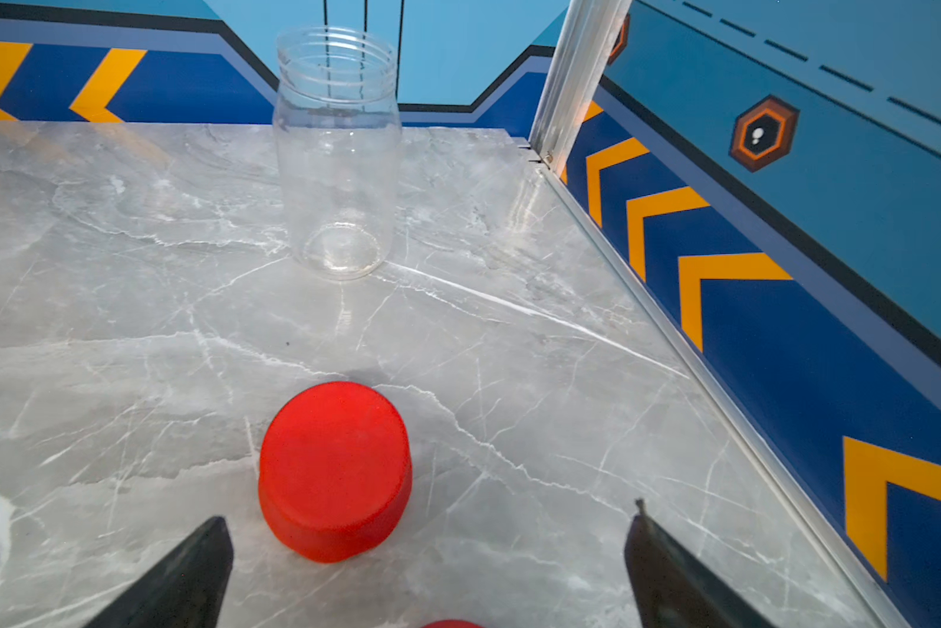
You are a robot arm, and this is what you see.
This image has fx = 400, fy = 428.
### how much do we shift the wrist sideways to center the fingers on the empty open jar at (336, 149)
Left: 5.2 cm.

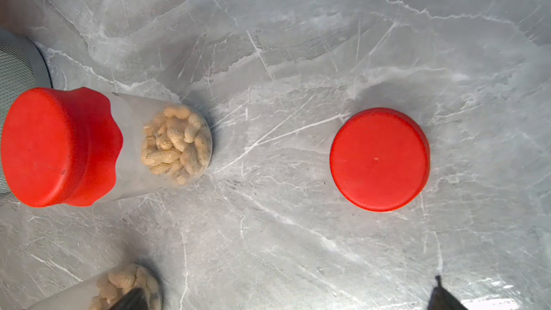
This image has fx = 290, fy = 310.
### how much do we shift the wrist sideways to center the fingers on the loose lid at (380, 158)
Right: 6.1 cm.

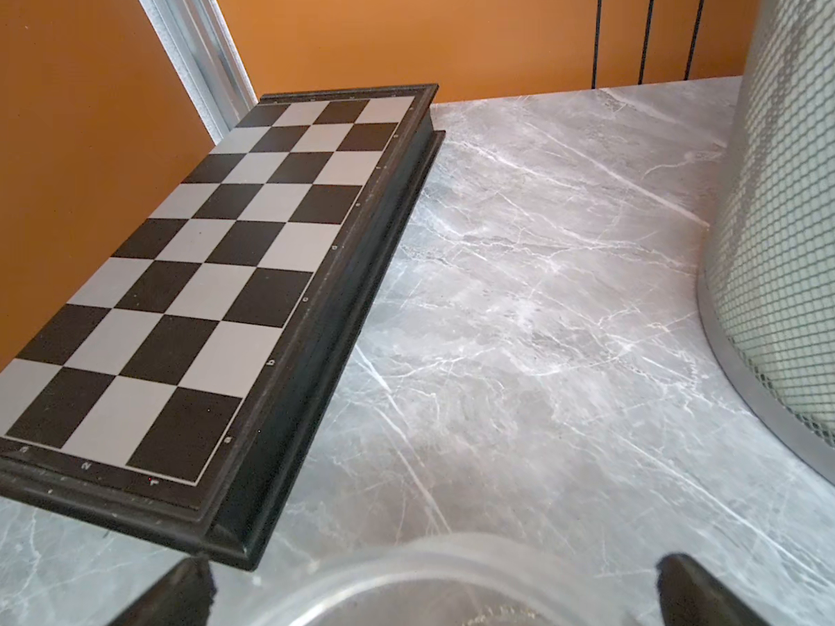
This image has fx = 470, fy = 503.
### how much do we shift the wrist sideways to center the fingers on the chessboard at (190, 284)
Left: 13.3 cm.

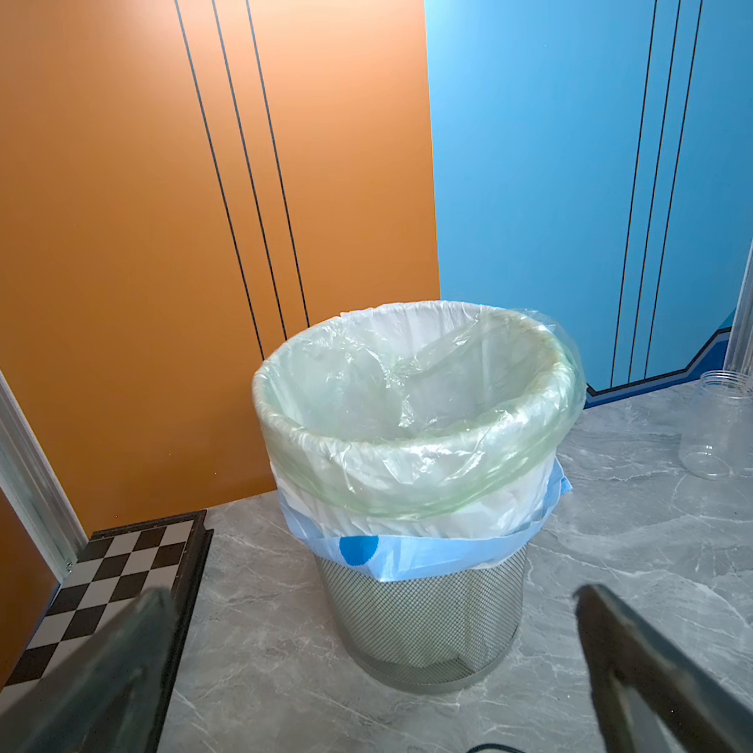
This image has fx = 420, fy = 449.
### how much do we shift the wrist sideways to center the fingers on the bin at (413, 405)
Right: 4.2 cm.

